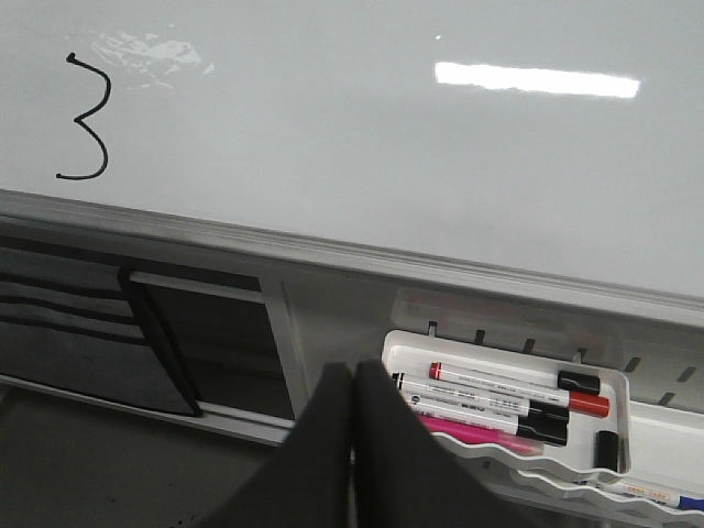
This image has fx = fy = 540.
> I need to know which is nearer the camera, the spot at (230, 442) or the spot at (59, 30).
The spot at (59, 30)
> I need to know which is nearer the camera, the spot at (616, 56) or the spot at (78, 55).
The spot at (616, 56)
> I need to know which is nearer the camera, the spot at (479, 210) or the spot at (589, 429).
The spot at (479, 210)
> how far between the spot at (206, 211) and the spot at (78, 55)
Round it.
About 13 cm
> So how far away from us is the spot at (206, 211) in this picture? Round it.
About 37 cm
